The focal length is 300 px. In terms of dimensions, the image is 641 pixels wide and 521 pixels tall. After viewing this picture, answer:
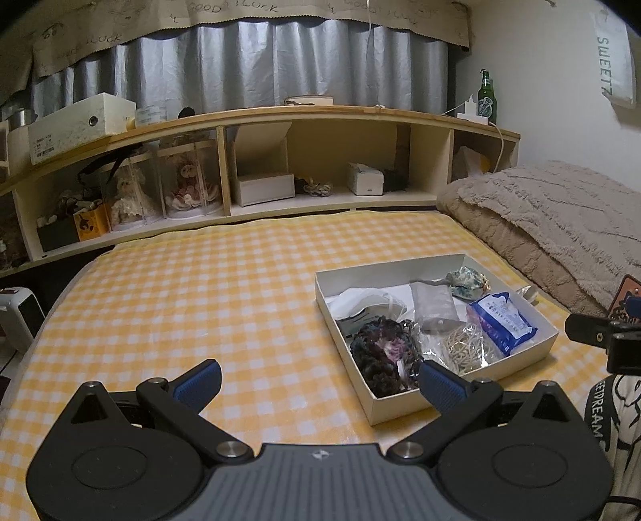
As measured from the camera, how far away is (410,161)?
1.06 metres

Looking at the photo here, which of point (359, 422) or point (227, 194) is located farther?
point (227, 194)

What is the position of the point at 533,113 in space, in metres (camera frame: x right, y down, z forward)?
(0.786, -0.661, 0.742)

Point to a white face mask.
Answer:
(360,302)

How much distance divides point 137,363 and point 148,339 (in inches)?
2.08

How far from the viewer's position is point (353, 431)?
1.003 feet

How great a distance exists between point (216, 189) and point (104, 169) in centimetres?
36.0

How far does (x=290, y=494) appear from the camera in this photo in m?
0.05

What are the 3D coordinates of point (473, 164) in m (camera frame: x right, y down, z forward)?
(0.598, -0.498, 0.976)

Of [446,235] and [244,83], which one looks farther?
[244,83]

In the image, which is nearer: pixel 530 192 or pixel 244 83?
pixel 530 192

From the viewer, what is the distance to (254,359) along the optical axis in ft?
1.32

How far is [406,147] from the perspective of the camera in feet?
3.43

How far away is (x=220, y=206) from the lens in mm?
833

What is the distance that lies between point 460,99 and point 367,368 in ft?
4.59

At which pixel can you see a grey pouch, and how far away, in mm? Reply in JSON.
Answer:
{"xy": [434, 306], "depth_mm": 455}

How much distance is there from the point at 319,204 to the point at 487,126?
66.8 cm

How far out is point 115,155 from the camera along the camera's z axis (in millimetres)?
638

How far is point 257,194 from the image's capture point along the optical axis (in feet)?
2.79
